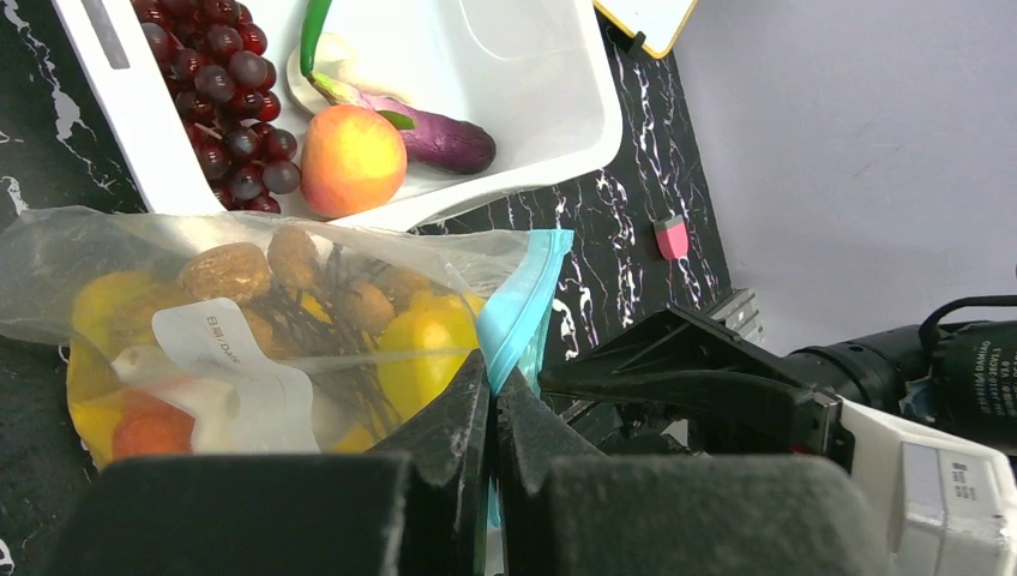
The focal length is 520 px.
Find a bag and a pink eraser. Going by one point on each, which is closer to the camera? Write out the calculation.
Bag: at (284, 354), depth ≈ 20.4 cm
Pink eraser: at (672, 234), depth ≈ 66.1 cm
Compare the depths: 20.4 < 66.1
Closer to the camera: bag
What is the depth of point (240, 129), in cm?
29.9
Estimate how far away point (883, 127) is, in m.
0.64
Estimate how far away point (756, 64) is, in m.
0.71
